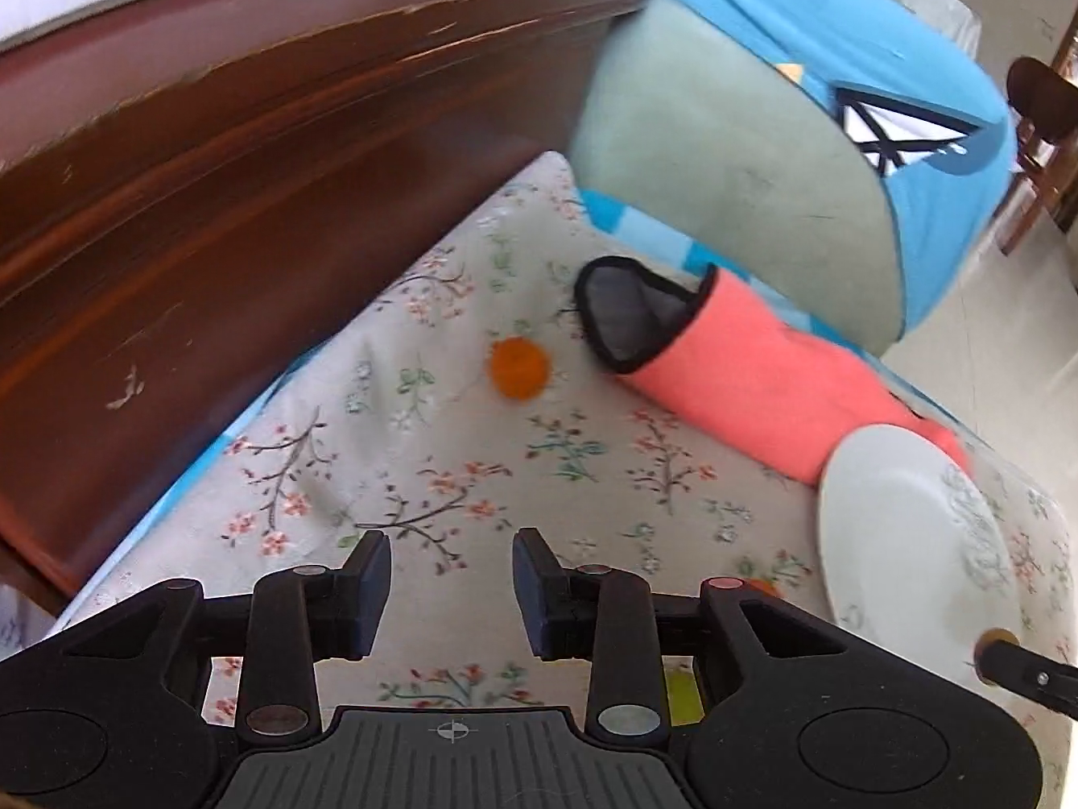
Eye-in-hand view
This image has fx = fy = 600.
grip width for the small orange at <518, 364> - 1.3 inches
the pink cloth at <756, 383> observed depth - 11.7 inches
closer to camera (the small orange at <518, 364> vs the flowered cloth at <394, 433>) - the flowered cloth
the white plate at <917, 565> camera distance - 10.5 inches
